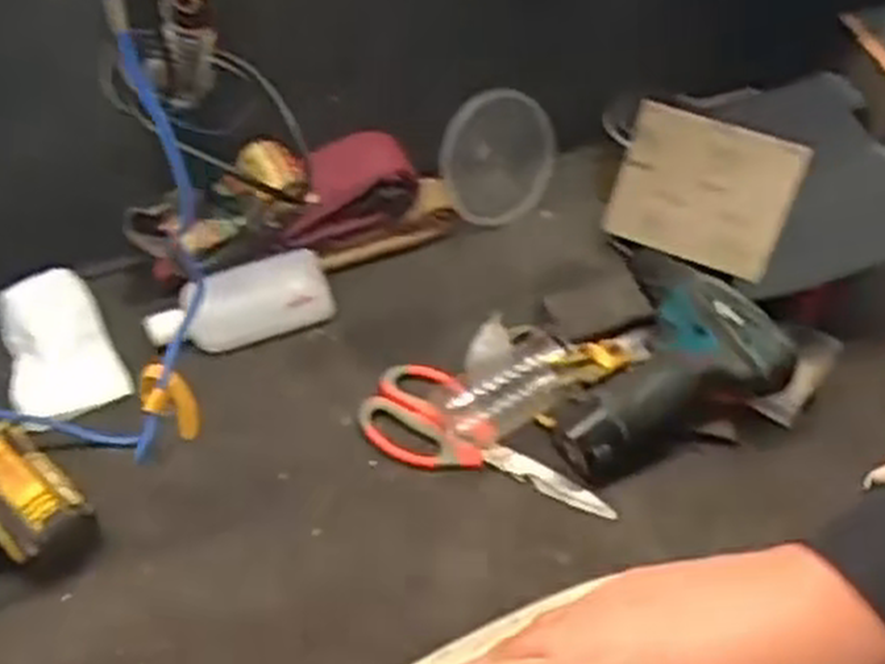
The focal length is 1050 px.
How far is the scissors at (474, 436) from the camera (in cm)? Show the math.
Edge pixels: (369, 444), (610, 508)
Physical span across the view: about 19.0 cm
Span in the image = sqrt((610 - 369)^2 + (508 - 444)^2) = 249 px
Distance = focal length * physical span / span in the image = 1050 * 19.0 / 249 = 80.1 cm
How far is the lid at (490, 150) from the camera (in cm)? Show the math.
Edge pixels: (497, 88), (497, 228)
Physical span across the view: about 12.4 cm
Span in the image = 228 - 88 = 140 px
Distance = focal length * physical span / span in the image = 1050 * 12.4 / 140 = 93.0 cm
